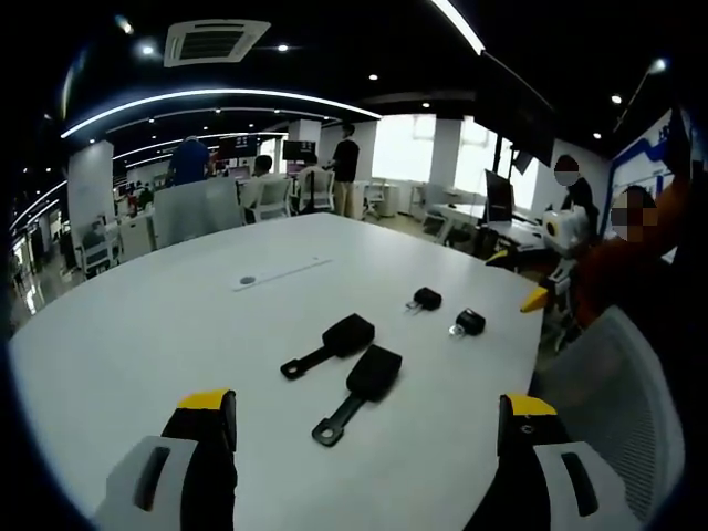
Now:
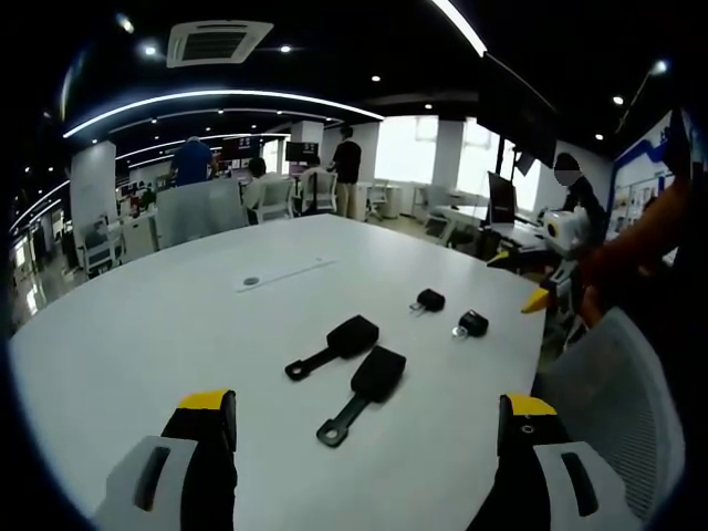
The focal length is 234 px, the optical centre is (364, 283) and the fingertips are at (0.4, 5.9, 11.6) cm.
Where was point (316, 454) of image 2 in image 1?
[313, 453]
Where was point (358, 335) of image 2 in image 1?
[354, 334]
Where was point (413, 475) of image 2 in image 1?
[412, 473]
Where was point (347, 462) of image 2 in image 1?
[344, 462]
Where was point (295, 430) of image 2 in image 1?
[292, 430]
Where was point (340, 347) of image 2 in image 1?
[335, 346]
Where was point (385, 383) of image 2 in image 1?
[381, 382]
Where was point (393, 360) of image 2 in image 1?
[389, 358]
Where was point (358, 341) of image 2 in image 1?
[354, 339]
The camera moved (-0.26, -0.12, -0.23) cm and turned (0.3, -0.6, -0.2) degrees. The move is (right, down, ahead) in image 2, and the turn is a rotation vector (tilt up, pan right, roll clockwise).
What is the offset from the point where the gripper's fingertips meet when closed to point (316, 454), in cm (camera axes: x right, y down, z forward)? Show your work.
Same point in image 1: (313, 453)
Lens distortion: too large to triangulate
Estimated depth ~ 20.0 cm
Right of the camera ~ -5.2 cm
Down from the camera ~ 18.5 cm
Offset = (right, down, depth) - fingertips = (-5.2, 18.5, 20.0) - (0.4, 5.9, 11.6) = (-5.6, 12.6, 8.4) cm
Between the fingers? no
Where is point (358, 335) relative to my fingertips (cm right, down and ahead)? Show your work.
Same point in image 1: (354, 334)
Lens distortion: small
Corrected for the turn = (354, 334) rotated by (-0.3, 0.6, 0.2) degrees = (356, 335)
Disparity in x = 356 - 358 = -2 px, too small to triangulate
Estimated depth ~ 34.8 cm
Right of the camera ~ -0.9 cm
Down from the camera ~ 7.9 cm
Offset = (right, down, depth) - fingertips = (-0.9, 7.9, 34.8) - (0.4, 5.9, 11.6) = (-1.3, 2.0, 23.2) cm
Between the fingers? no
